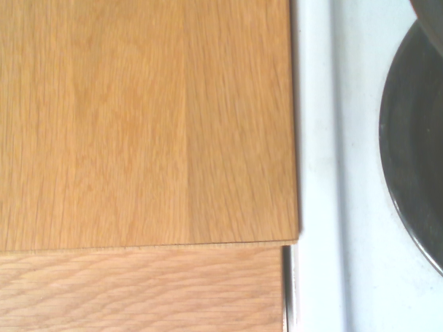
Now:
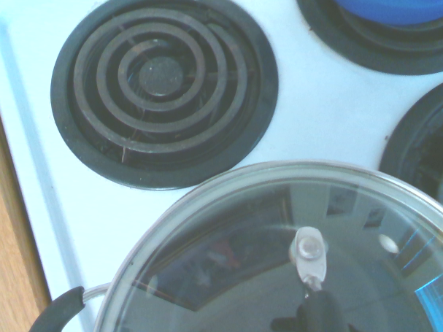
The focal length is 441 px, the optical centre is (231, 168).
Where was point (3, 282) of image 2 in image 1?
out of view
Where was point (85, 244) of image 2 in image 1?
out of view
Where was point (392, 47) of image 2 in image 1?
out of view
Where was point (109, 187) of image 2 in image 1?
out of view
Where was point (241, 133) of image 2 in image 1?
out of view
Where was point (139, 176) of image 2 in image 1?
out of view
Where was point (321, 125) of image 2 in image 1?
out of view
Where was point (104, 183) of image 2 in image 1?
out of view
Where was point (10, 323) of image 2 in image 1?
out of view
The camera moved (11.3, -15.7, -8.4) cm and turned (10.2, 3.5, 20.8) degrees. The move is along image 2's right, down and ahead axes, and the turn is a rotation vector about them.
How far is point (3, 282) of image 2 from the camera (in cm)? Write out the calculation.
Match in image 1: out of view, so can't triangulate
Depth ≈ 30.6 cm
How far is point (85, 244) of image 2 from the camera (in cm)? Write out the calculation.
Match in image 1: out of view, so can't triangulate
Depth ≈ 32.7 cm
